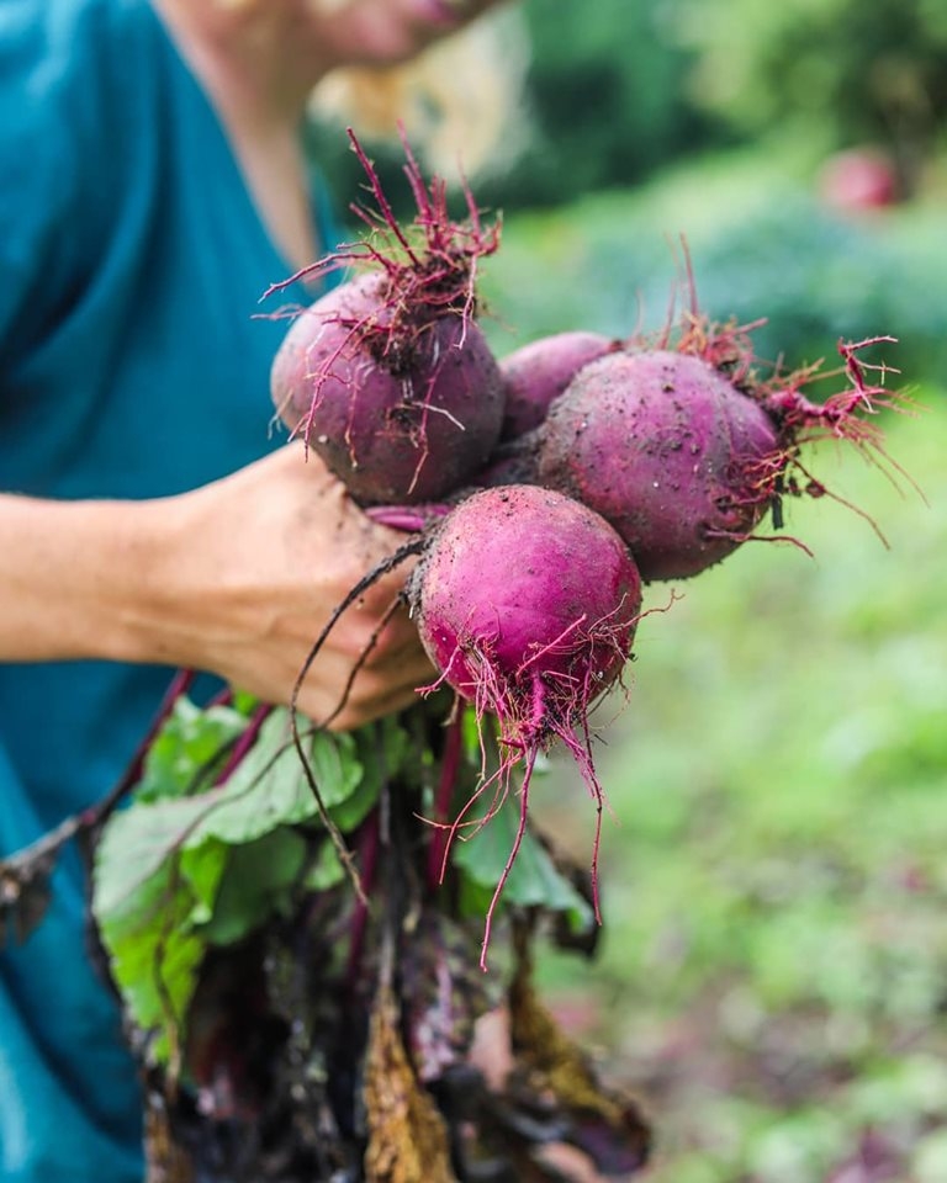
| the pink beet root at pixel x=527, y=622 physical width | 6.6 centimeters. |
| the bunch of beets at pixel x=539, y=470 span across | 19.7 centimeters. |
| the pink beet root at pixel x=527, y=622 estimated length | 13.9 centimeters. |
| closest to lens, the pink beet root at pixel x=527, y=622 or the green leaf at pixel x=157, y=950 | The pink beet root. |
